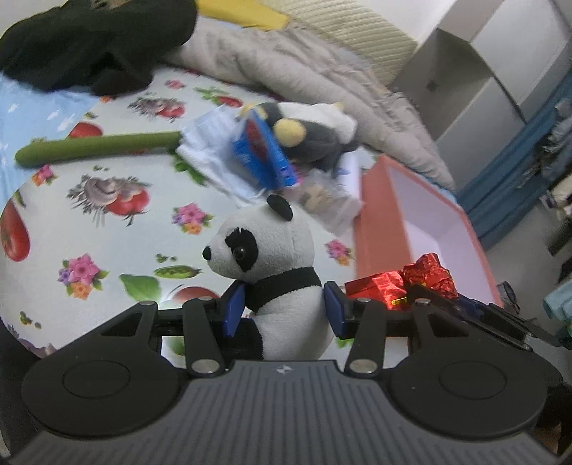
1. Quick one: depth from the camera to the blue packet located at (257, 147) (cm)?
The blue packet located at (257, 147) sits 42.4 centimeters from the camera.
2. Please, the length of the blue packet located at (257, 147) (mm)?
From one end to the other, the blue packet located at (257, 147) is roughly 123 millimeters.
